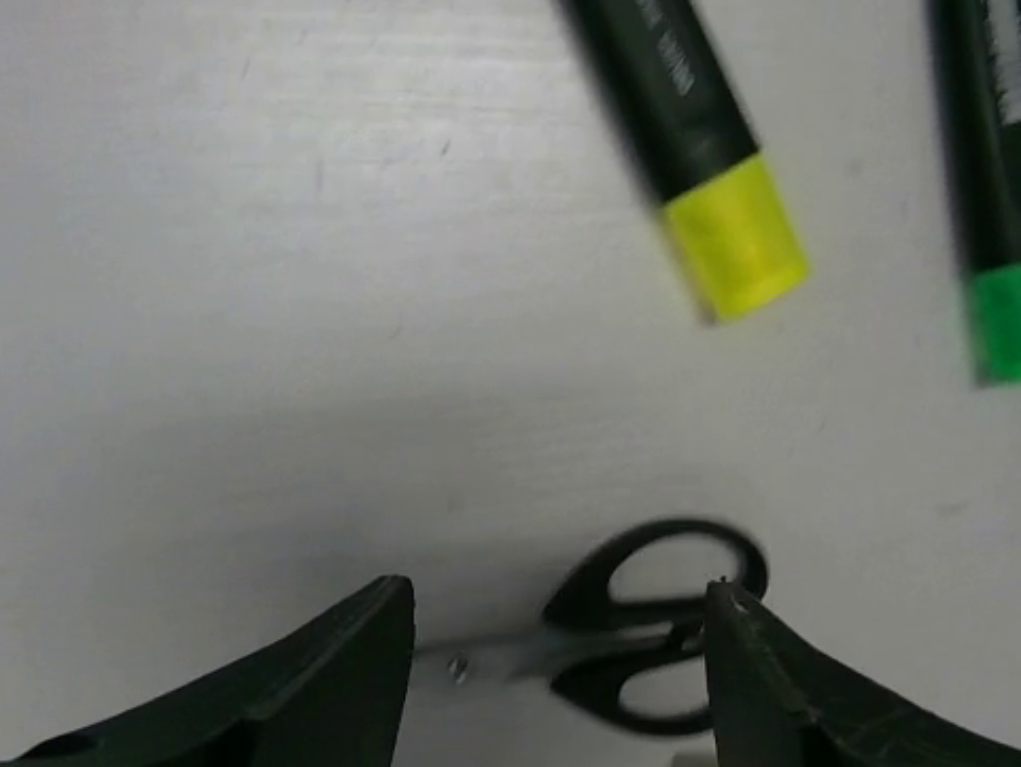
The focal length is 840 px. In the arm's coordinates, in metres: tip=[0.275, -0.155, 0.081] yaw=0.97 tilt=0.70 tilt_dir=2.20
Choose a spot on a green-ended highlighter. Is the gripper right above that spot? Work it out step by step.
Green-ended highlighter: at (1005, 137)
Where the gripper would land: (493, 510)
Offset right in the picture ~ 0.128 m
Offset up in the picture ~ 0.093 m
Picture right, in the arm's axes = (cos(yaw), sin(yaw)) = (cos(0.97), sin(0.97)) = (0.565, 0.825)
Picture up, in the arm's axes = (-sin(yaw), cos(yaw)) = (-0.825, 0.565)
Move = offset right * picture right + offset up * picture up = 0.128 * (0.565, 0.825) + 0.093 * (-0.825, 0.565) = (-0.004, 0.158) m
New position = tip + move = (0.275, -0.155) + (-0.004, 0.158) = (0.271, 0.003) m
Distance to move = sqrt((-0.004)**2 + 0.158**2) = 0.158 m
Lined up (within 0.02 m)? 0.158 >= 0.02, so no
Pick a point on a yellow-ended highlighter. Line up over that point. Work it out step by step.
Yellow-ended highlighter: at (697, 147)
Where the gripper would land: (493, 510)
Offset right in the picture ~ 0.045 m
Offset up in the picture ~ 0.087 m
Picture right, in the arm's axes = (cos(yaw), sin(yaw)) = (cos(0.97), sin(0.97)) = (0.565, 0.825)
Picture up, in the arm's axes = (-sin(yaw), cos(yaw)) = (-0.825, 0.565)
Move = offset right * picture right + offset up * picture up = 0.045 * (0.565, 0.825) + 0.087 * (-0.825, 0.565) = (-0.046, 0.086) m
New position = tip + move = (0.275, -0.155) + (-0.046, 0.086) = (0.229, -0.069) m
Distance to move = sqrt((-0.046)**2 + 0.086**2) = 0.098 m
Lined up before moving (within 0.02 m)? 0.098 >= 0.02, so no
